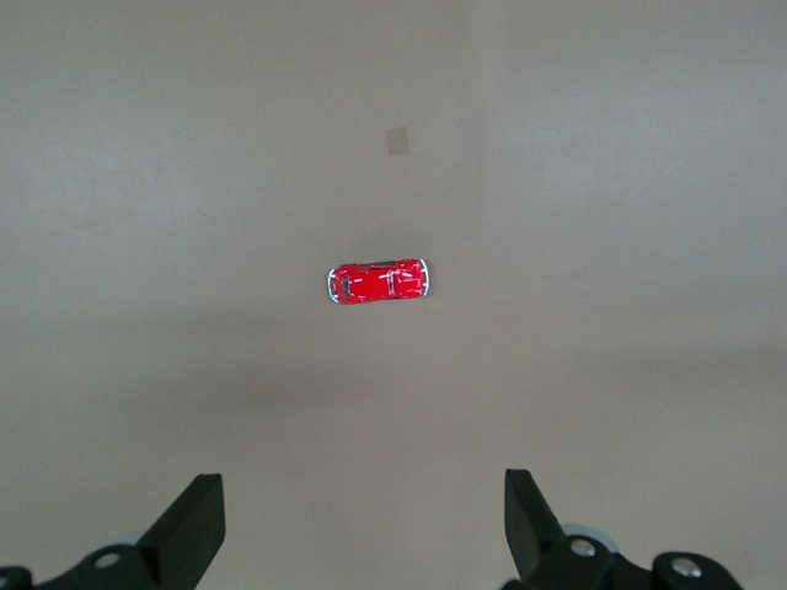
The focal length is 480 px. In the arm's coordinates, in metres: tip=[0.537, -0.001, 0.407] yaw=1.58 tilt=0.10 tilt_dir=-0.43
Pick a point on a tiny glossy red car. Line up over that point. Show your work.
Tiny glossy red car: at (395, 279)
Spot straight below the gripper: (402, 293)
Error right in the image ≈ -0.008 m
Error up in the image ≈ 0.018 m
Image right, in the arm's axes = (cos(yaw), sin(yaw)) = (cos(1.58), sin(1.58)) = (-0.009, 1.000)
Image up, in the arm's axes = (-sin(yaw), cos(yaw)) = (-1.000, -0.009)
Move = error right × image right + error up × image up = -0.008 × (-0.009, 1.000) + 0.018 × (-1.000, -0.009) = (-0.018, -0.008) m
Target = tip + move = (0.537, -0.001) + (-0.018, -0.008) = (0.519, -0.009) m
Distance to move = √((-0.018)² + (-0.008)²) = 0.01970 m
Already lined up (within 0.02 m)? 0.01970 < 0.02, so yes
